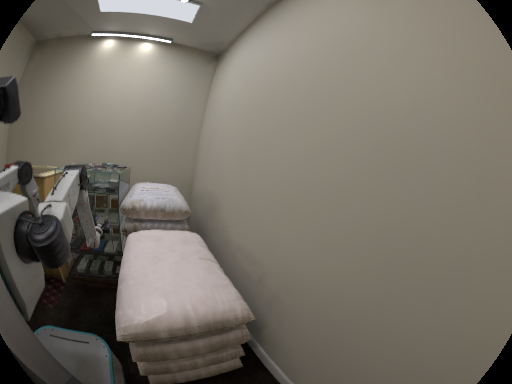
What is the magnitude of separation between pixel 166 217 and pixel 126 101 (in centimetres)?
156.9

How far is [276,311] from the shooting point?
70.5 cm

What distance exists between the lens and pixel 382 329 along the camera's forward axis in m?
0.308

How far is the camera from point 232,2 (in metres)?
0.912

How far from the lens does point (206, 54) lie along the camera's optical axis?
5.925 ft

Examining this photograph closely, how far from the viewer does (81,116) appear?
46.77 inches

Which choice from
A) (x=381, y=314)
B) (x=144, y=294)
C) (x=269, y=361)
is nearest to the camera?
(x=381, y=314)

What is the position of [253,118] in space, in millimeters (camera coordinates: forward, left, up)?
(997, 15, 441)

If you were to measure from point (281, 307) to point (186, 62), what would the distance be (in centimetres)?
262.0

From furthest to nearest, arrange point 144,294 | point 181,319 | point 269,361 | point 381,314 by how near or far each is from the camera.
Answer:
point 269,361
point 144,294
point 181,319
point 381,314

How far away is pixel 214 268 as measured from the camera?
2.485 ft

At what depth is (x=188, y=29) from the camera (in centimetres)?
129.7

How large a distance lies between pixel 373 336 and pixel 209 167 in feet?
5.465

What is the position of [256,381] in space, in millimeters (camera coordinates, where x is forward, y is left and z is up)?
(569, -3, -1049)

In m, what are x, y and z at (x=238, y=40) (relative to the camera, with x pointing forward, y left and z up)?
(1.402, 0.189, 1.633)

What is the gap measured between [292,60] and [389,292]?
1.041 meters

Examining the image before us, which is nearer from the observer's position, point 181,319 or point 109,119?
point 181,319

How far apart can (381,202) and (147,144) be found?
2.188 metres

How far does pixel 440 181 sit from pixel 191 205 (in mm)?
2308

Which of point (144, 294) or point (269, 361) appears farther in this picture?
point (269, 361)

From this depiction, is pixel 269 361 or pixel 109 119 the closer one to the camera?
pixel 269 361

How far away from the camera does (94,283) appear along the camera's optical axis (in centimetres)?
85.2

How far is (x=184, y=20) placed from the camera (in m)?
1.097
